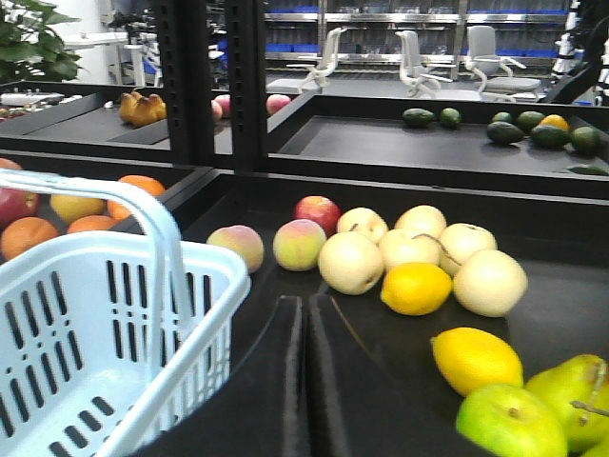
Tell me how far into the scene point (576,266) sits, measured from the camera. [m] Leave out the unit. 0.703
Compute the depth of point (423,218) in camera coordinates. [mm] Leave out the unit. 695
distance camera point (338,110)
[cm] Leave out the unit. 159.5
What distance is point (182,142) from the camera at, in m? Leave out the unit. 0.917
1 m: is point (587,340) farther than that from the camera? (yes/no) no
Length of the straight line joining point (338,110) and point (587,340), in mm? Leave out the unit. 1178
